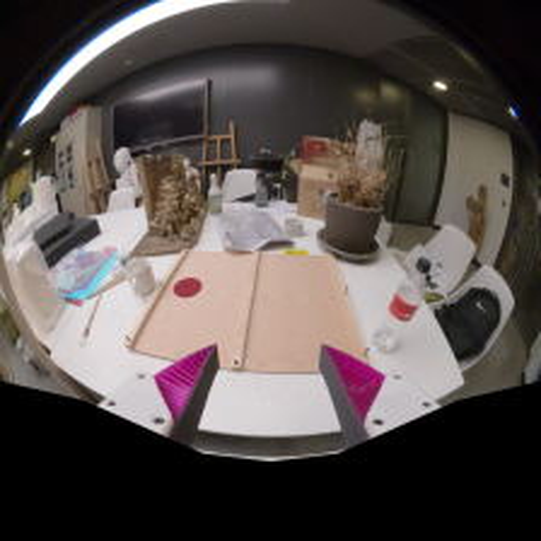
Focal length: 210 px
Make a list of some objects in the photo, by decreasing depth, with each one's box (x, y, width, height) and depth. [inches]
- white chair: [222, 169, 36, 34]; 74.9 in
- wall-mounted black television: [114, 80, 94, 72]; 71.8 in
- white chair: [106, 188, 29, 25]; 64.8 in
- clear plastic bottle: [254, 174, 14, 34]; 44.1 in
- clear plastic bottle: [208, 174, 14, 41]; 39.0 in
- cardboard box: [297, 164, 41, 56]; 37.8 in
- newspaper sheet: [217, 210, 75, 41]; 35.4 in
- white cup: [285, 217, 19, 20]; 33.6 in
- brown sculpture: [135, 155, 70, 101]; 30.0 in
- red disc: [174, 278, 29, 19]; 23.0 in
- wooden board: [128, 251, 239, 123]; 20.8 in
- white cup: [114, 258, 43, 39]; 20.0 in
- clear plastic bottle: [372, 258, 58, 95]; 13.2 in

